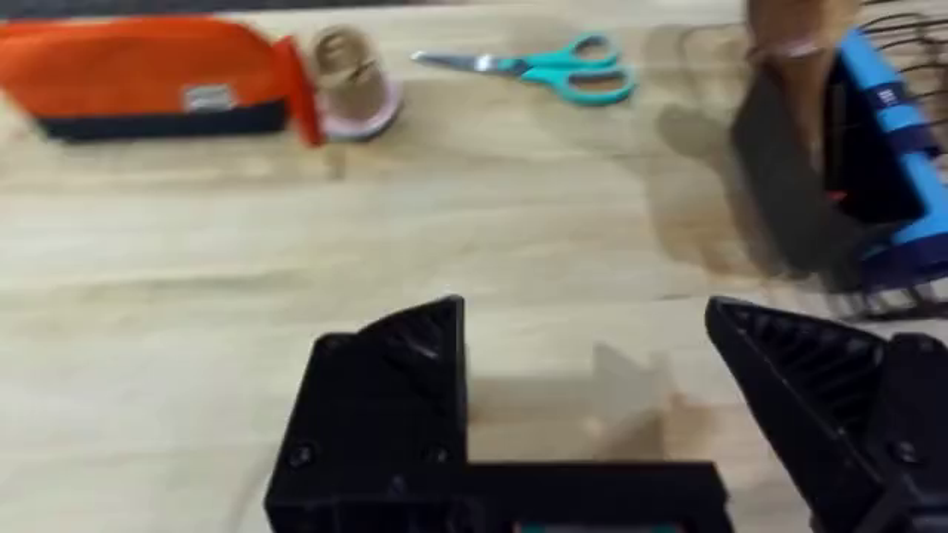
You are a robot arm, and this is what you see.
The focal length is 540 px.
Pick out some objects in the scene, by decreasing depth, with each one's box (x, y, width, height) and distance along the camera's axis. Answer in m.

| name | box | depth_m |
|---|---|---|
| teal scissors | [412, 33, 223, 72] | 0.505 |
| orange pencil case | [0, 16, 311, 125] | 0.428 |
| brown tape roll | [313, 27, 75, 94] | 0.427 |

